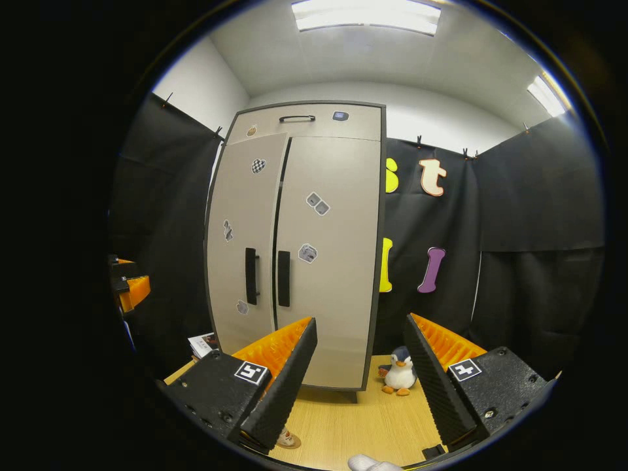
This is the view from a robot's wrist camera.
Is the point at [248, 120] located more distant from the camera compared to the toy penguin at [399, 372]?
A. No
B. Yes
B
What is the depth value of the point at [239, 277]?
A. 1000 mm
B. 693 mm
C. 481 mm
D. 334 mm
C
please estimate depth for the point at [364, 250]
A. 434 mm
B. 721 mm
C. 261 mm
A
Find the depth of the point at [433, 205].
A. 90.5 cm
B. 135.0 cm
A
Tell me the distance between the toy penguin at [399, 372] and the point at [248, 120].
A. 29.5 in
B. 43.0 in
B
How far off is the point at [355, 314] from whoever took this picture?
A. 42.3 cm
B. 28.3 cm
A
